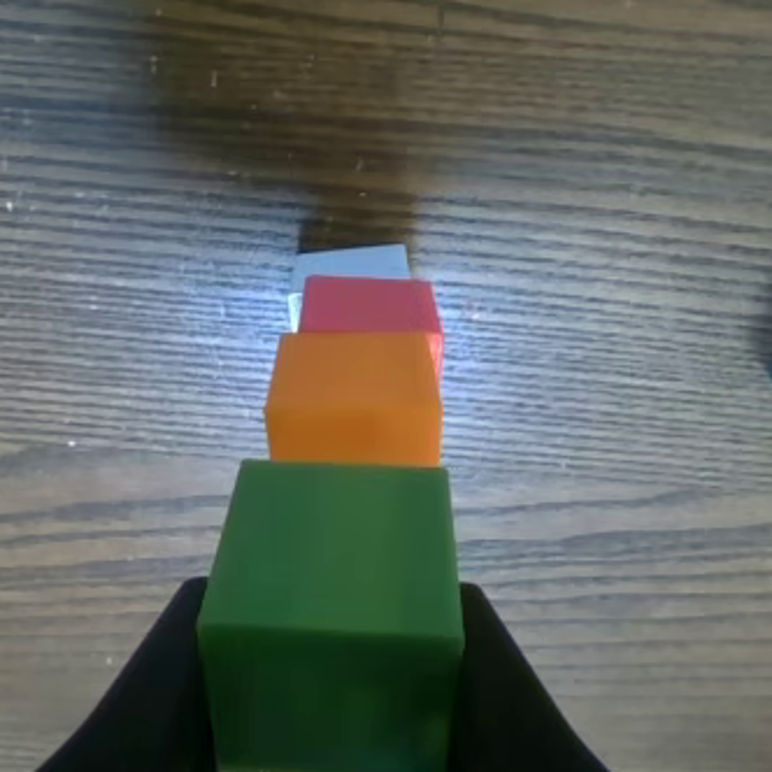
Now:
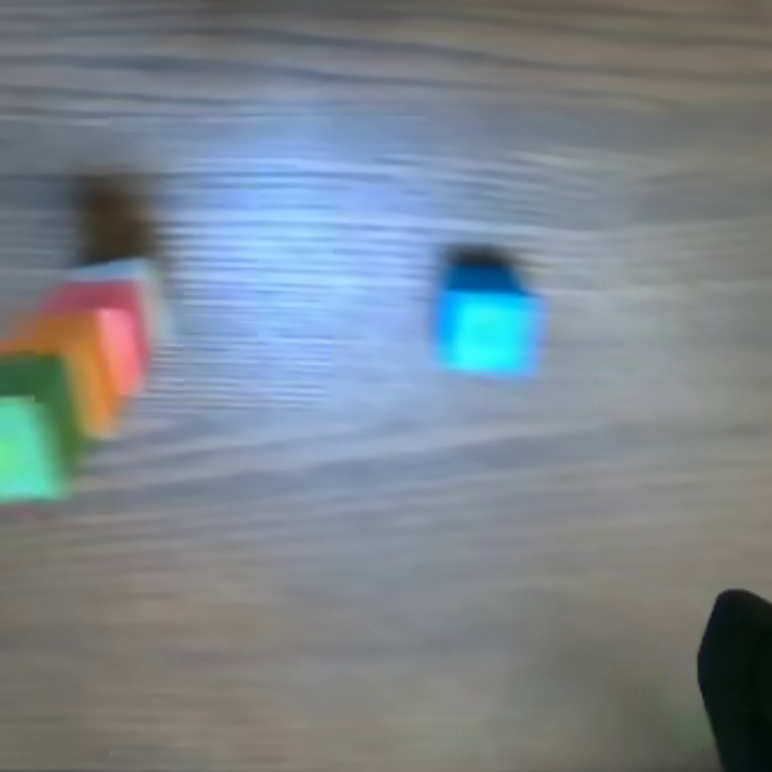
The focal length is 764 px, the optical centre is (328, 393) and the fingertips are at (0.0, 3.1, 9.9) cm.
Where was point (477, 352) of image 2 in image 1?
out of view
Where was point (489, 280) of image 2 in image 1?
out of view
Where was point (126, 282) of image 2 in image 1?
[408, 279]
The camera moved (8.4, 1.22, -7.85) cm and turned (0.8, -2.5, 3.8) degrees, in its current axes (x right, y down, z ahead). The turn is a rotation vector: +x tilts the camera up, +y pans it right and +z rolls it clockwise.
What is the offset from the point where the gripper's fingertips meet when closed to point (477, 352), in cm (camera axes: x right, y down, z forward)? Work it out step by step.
Same point in image 1: out of view, so can't triangulate
Depth by eye ≈ 23.9 cm
Right of the camera = (x - centre x) × depth / focal length = (477 - 328) × 23.9 / 764 = 4.7 cm
Down from the camera = (y - centre y) × depth / focal length = (352 - 393) × 23.9 / 764 = -1.3 cm
Offset = (right, down, depth) - fingertips = (4.7, -1.3, 23.9) - (0.0, 3.1, 9.9) = (4.7, -4.4, 14.0) cm
Between the fingers? no
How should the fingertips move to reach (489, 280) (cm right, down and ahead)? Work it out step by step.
Same point in image 1: out of view, so can't triangulate
Depth by eye ≈ 24.3 cm
Right of the camera = (x - centre x) × depth / focal length = (489 - 328) × 24.3 / 764 = 5.1 cm
Down from the camera = (y - centre y) × depth / focal length = (280 - 393) × 24.3 / 764 = -3.6 cm
Offset = (right, down, depth) - fingertips = (5.1, -3.6, 24.3) - (0.0, 3.1, 9.9) = (5.1, -6.7, 14.4) cm
Between the fingers? no
